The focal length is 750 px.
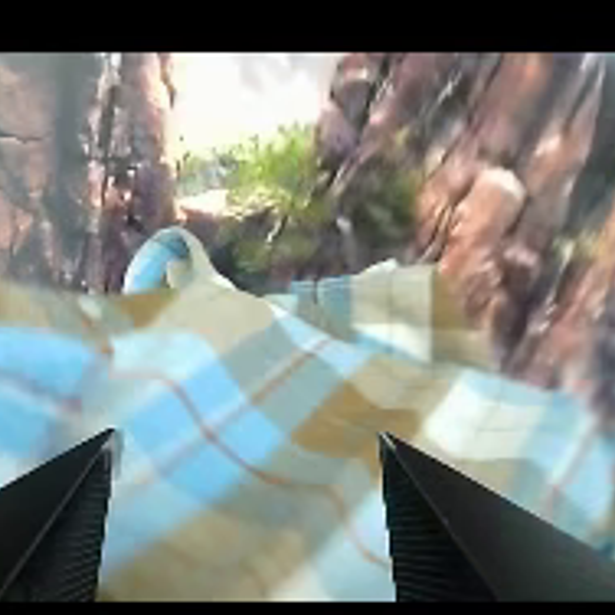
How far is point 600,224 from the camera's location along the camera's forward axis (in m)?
0.444

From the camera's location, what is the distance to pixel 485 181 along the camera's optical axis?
460mm

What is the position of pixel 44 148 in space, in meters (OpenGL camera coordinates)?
(-0.187, 0.113, -0.530)

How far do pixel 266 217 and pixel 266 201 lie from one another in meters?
0.011

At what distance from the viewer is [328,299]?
0.483 metres

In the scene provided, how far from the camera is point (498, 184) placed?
458mm

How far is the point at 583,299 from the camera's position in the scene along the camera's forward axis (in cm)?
44.7

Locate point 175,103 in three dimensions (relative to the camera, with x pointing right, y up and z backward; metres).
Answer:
(-0.090, 0.138, -0.512)

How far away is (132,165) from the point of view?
0.518 metres

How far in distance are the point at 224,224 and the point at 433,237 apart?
136 mm

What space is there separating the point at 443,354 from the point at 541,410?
64mm

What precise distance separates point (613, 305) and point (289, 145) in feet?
0.712

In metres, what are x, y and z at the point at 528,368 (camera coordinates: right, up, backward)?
(0.130, -0.036, -0.455)

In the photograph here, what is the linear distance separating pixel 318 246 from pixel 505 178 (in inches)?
4.62

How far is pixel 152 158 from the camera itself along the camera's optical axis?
515 millimetres

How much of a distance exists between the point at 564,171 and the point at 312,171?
0.148 meters

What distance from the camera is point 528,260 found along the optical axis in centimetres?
45.5

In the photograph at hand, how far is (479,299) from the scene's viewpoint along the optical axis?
0.462m
